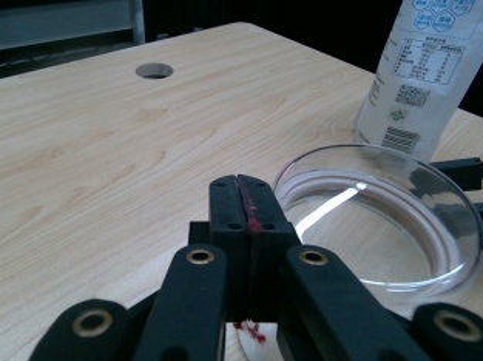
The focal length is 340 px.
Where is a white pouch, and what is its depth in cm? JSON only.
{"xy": [431, 65], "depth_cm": 24.7}
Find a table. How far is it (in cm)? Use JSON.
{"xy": [31, 155], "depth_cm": 30.3}
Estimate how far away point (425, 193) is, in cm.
14.6
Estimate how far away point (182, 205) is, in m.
0.267
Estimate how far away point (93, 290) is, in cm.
21.1
